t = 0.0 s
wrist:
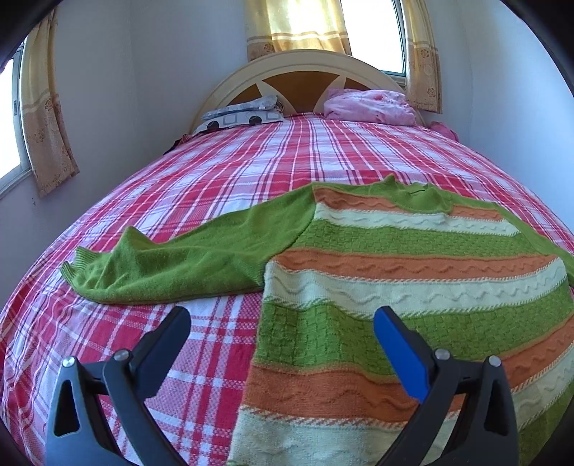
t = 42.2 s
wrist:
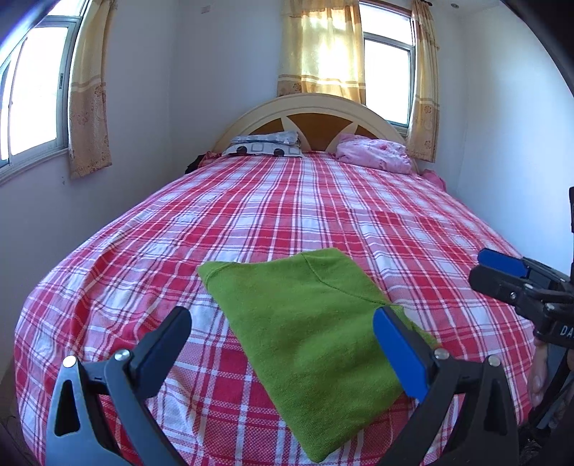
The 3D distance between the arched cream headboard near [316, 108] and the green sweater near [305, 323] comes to 1813 millimeters.
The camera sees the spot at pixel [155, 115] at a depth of 1441 millimeters.
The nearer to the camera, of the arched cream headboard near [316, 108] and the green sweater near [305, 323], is the green sweater.
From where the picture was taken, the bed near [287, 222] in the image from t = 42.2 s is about 537 millimeters away.
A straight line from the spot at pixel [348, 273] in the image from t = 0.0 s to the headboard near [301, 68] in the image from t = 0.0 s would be 1633 millimeters long.
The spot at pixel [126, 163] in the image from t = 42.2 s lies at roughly 1225 millimeters from the camera.
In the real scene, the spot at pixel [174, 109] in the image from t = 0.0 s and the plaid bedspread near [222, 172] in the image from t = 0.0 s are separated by 1606 millimeters, point to point.
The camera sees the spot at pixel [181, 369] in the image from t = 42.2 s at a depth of 206 millimeters.
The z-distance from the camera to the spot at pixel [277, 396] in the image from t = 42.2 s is 158 millimeters.
